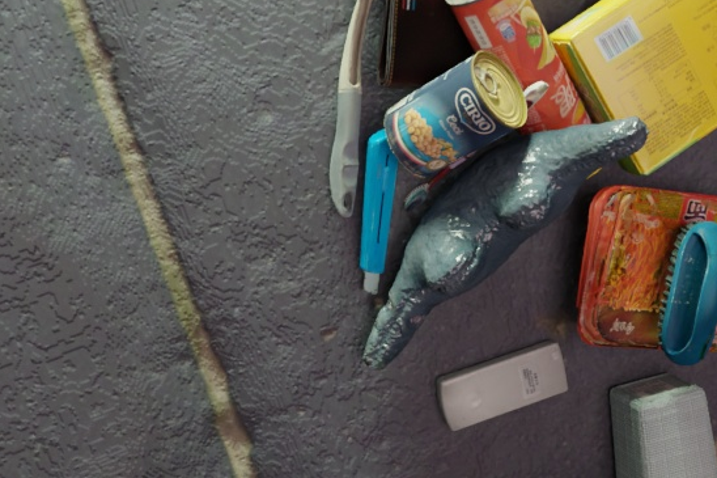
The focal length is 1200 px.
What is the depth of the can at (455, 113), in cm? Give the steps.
Edge pixels: (394, 152), (517, 78)
True size ≈ 13.0 cm
Size in the image = √((517 - 394)² + (152 - 78)²) = 144 px
Distance from the camera = focal length · true size / size in the image = 1200 · 13.0 / 144 = 108.3 cm
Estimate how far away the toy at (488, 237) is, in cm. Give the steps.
Edge pixels: (362, 361), (643, 122)
True size ≈ 34.2 cm
Size in the image = √((643 - 362)² + (361 - 122)²) = 369 px
Distance from the camera = focal length · true size / size in the image = 1200 · 34.2 / 369 = 111.2 cm
